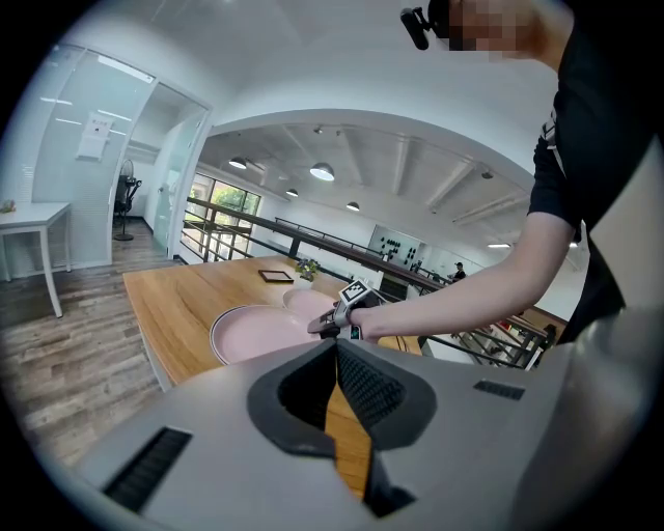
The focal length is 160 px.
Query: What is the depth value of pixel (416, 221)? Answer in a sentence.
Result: Looking through the camera, pixel (416, 221) is about 529 centimeters away.
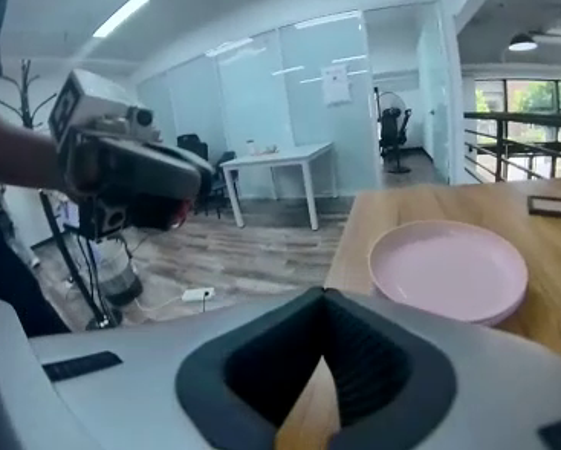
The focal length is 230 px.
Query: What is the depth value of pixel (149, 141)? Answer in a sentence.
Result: Looking through the camera, pixel (149, 141) is about 20 centimeters away.
